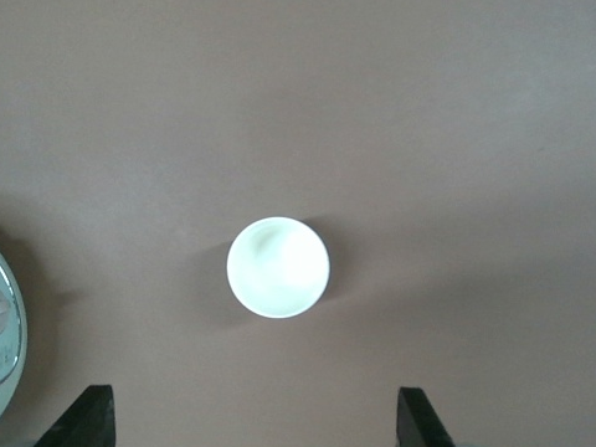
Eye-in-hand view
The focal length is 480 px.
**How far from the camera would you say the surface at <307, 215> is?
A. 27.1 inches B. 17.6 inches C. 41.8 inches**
B

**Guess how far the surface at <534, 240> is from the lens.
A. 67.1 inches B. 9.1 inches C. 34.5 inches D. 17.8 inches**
D

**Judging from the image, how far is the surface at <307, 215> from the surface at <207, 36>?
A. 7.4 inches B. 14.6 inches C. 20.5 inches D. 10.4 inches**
A

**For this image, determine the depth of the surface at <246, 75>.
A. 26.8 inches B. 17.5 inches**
B

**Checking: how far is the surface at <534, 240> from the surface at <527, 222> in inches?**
0.7 inches

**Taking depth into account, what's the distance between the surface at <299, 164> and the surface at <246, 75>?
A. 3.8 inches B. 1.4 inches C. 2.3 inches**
A

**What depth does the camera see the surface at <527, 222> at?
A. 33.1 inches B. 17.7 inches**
B

